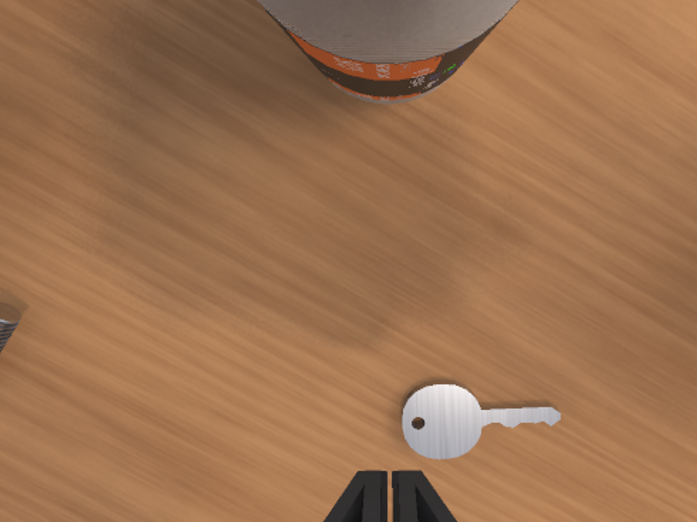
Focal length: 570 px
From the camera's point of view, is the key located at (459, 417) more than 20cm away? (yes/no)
No
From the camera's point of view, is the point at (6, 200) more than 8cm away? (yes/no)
Yes
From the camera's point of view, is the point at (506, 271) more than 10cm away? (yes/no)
Yes
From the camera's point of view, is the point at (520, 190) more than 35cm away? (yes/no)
No
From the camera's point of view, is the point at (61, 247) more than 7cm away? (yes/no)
Yes
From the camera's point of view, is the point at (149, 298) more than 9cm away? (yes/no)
Yes
